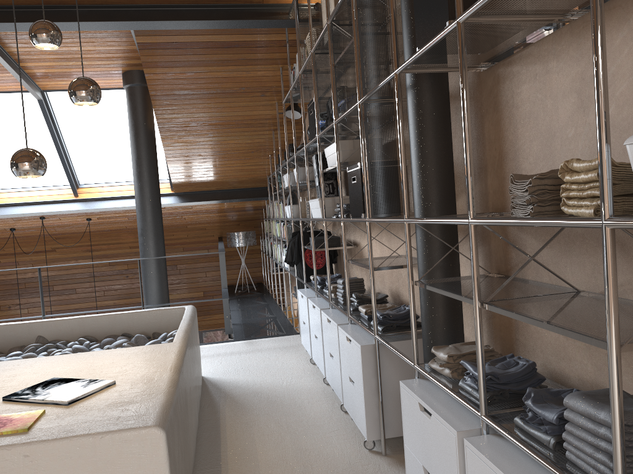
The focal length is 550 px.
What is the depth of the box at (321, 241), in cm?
477.2
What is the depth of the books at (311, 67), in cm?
452.9
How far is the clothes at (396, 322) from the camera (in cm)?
287.3
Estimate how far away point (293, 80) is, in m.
5.042
